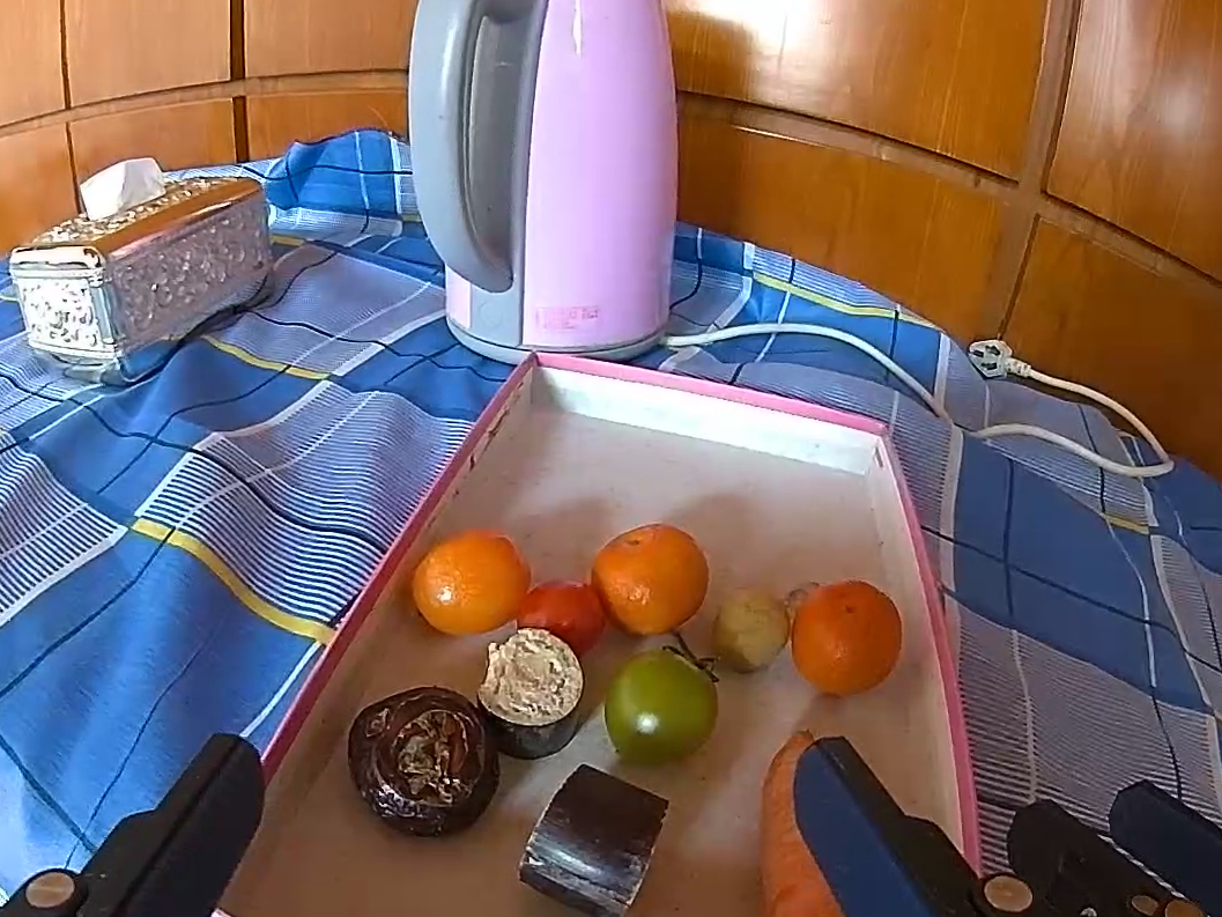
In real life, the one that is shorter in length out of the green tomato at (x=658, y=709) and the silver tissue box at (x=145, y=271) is the green tomato.
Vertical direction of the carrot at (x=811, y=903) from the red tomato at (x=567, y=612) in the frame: down
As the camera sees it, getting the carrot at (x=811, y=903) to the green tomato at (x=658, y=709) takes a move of 0.03 metres to the left, 0.04 metres up and 0.05 metres forward.
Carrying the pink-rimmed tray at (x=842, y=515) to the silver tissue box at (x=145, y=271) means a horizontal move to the left in the frame.
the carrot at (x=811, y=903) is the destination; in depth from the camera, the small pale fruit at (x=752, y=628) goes closer
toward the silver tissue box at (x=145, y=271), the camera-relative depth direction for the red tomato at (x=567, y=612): farther
